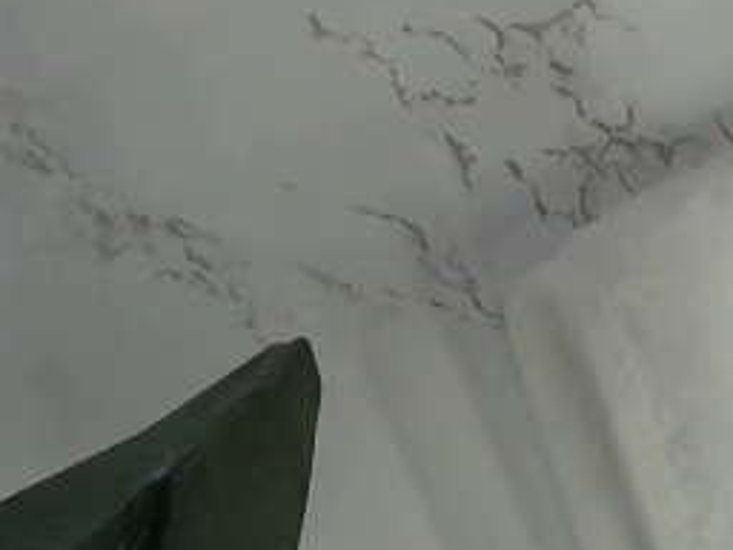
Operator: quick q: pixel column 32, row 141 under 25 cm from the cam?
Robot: Yep
